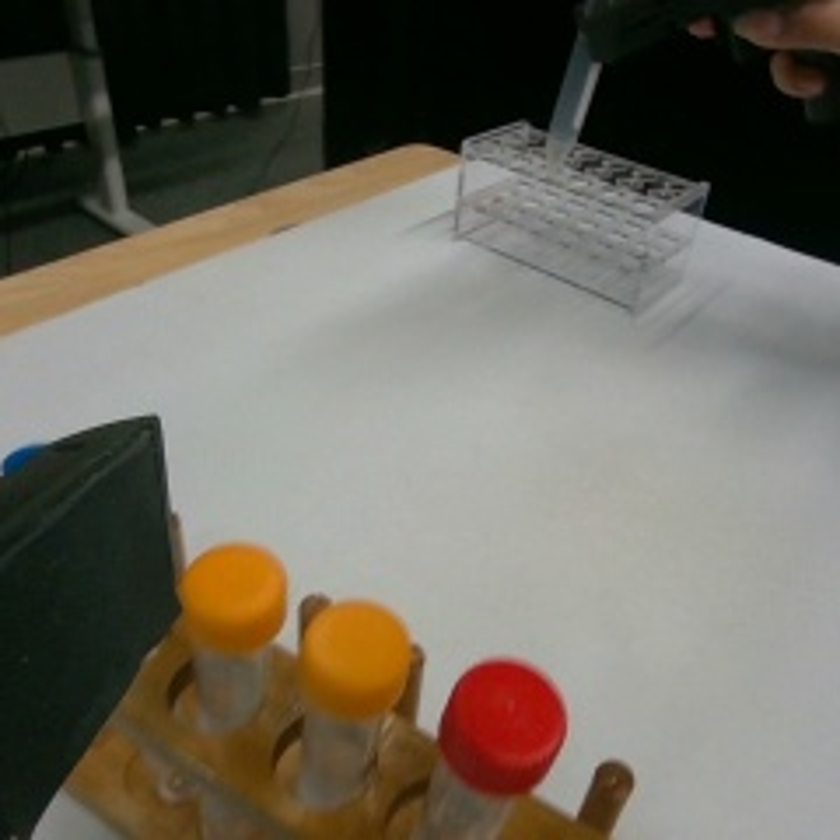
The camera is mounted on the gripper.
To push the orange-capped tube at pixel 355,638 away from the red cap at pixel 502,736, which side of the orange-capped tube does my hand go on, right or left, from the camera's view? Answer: right
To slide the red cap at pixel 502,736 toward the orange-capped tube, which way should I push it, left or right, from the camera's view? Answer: left
